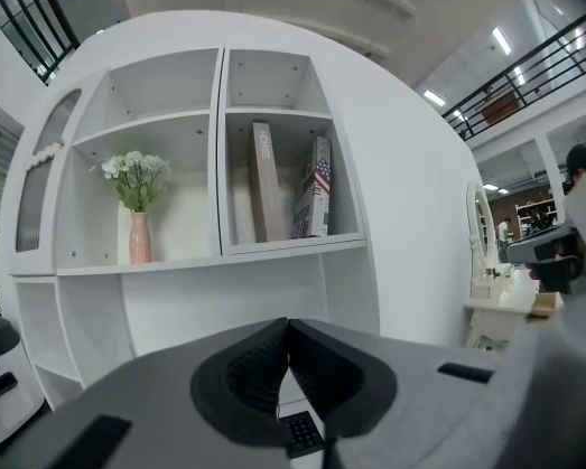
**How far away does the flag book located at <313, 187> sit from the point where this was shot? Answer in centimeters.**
37 cm

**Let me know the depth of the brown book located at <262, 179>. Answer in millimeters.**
319 mm

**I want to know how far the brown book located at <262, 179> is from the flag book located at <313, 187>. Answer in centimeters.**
12 cm

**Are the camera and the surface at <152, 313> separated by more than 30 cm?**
yes

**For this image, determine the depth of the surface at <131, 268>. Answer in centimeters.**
22 cm

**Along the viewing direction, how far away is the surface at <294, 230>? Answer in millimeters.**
498 mm

